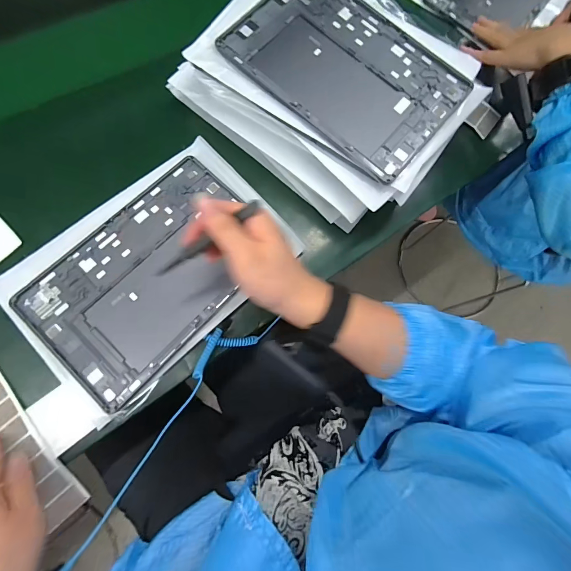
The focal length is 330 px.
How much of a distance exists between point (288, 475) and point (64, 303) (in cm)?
29.2

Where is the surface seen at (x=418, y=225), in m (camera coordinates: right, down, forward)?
(0.498, -0.232, 1.195)

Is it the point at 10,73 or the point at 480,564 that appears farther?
the point at 10,73

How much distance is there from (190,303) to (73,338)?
4.86 inches

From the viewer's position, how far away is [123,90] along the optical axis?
17.25 inches

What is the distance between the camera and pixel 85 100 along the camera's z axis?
0.431 meters

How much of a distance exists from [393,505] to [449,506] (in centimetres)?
3.7

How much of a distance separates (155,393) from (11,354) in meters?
0.152

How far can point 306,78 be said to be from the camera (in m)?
0.354

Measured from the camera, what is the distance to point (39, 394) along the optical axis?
0.362m

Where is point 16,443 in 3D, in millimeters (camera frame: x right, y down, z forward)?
(-256, 147, 350)

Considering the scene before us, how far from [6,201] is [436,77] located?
523mm

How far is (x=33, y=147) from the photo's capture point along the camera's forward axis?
411mm

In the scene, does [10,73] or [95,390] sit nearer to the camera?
[95,390]

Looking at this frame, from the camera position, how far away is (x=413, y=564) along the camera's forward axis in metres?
0.193

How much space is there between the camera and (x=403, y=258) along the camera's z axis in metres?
1.175

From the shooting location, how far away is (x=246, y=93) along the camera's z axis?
1.151 feet

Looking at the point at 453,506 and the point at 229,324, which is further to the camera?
the point at 229,324

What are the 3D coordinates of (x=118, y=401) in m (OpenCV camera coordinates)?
(-0.165, 0.112, 0.354)

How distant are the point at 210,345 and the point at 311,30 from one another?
1.246 ft

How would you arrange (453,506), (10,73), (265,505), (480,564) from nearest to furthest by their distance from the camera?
(480,564) → (453,506) → (265,505) → (10,73)

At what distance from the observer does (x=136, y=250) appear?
0.390 meters

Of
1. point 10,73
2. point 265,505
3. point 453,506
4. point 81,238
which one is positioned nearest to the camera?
point 453,506
